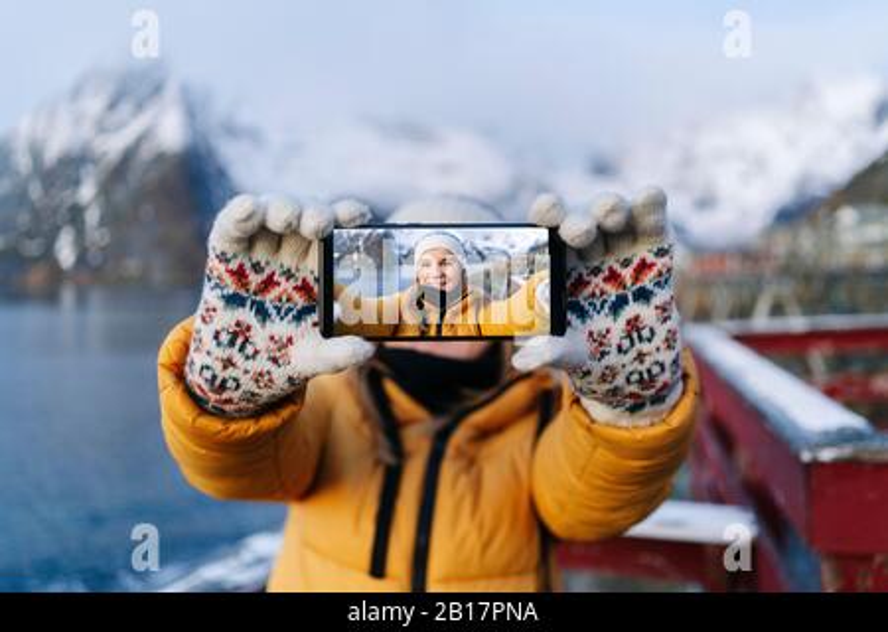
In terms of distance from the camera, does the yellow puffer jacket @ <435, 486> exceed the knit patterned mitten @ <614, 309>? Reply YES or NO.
YES
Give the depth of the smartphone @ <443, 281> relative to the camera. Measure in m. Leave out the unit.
0.847
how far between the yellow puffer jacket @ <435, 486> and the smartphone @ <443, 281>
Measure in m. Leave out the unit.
0.333
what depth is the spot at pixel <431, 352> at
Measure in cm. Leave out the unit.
115.8
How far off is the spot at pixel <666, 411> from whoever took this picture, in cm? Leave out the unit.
94.2
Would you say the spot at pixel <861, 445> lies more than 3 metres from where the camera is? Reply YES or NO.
NO
